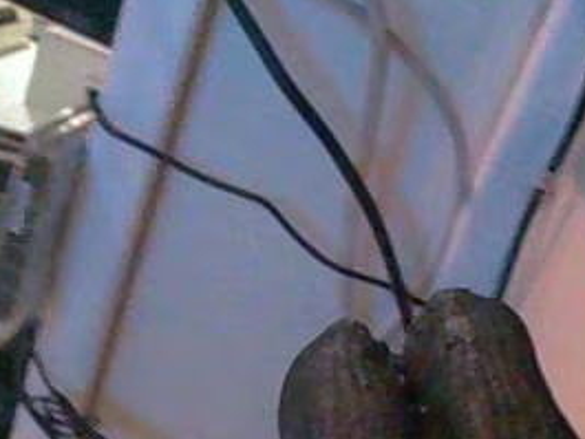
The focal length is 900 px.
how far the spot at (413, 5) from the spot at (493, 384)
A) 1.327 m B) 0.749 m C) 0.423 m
C
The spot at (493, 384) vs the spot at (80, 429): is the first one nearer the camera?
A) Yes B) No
A
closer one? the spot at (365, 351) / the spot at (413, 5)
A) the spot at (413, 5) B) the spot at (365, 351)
B
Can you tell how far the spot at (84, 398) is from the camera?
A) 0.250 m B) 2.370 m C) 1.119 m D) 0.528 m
D
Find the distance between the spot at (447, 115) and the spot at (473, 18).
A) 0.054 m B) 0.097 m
A
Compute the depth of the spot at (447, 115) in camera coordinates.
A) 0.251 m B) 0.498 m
B
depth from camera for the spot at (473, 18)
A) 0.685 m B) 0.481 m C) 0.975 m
B
